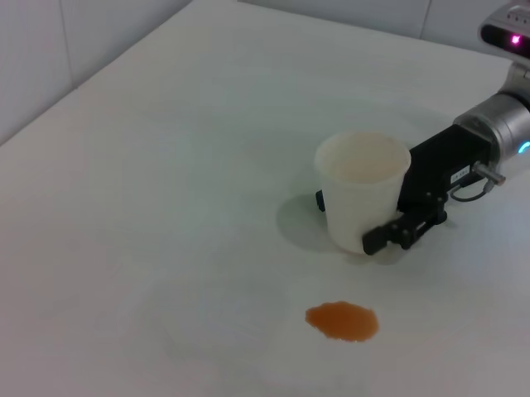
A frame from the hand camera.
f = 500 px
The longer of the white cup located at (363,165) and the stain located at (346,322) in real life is the white cup.
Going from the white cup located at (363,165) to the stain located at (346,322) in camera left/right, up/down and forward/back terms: 2.0 cm left, 11.7 cm down and 3.9 cm back.
